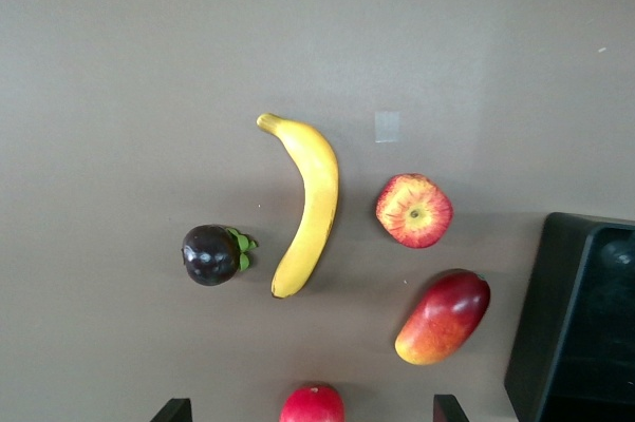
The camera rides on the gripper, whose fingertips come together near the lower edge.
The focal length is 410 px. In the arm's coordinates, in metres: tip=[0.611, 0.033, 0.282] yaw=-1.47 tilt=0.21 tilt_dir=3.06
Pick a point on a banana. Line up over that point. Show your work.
Banana: pixel (303, 141)
Going straight down, the gripper lands at: (341, 231)
Error right in the image ≈ -0.033 m
Error up in the image ≈ 0.096 m
Image right, in the arm's axes = (cos(yaw), sin(yaw)) = (cos(-1.47), sin(-1.47)) = (0.101, -0.995)
Image up, in the arm's axes = (-sin(yaw), cos(yaw)) = (0.995, 0.101)
Move = error right · image right + error up · image up = -0.033 · (0.101, -0.995) + 0.096 · (0.995, 0.101) = (0.092, 0.043) m
Goal = tip + move = (0.611, 0.033) + (0.092, 0.043) = (0.703, 0.076) m
Length of the move = √(0.092² + 0.043²) = 0.102 m
Lined up to begin with (within 0.02 m)? 0.102 ≥ 0.02, so no
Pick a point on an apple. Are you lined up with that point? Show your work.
Apple: pixel (414, 210)
Going straight down, the gripper lands at: (341, 231)
Error right in the image ≈ 0.071 m
Error up in the image ≈ 0.033 m
Image right, in the arm's axes = (cos(yaw), sin(yaw)) = (cos(-1.47), sin(-1.47)) = (0.101, -0.995)
Image up, in the arm's axes = (-sin(yaw), cos(yaw)) = (0.995, 0.101)
Move = error right · image right + error up · image up = 0.071 · (0.101, -0.995) + 0.033 · (0.995, 0.101) = (0.040, -0.067) m
Goal = tip + move = (0.611, 0.033) + (0.040, -0.067) = (0.651, -0.034) m
Length of the move = √(0.040² + (-0.067)²) = 0.078 m
Lined up (within 0.02 m)? 0.078 ≥ 0.02, so no
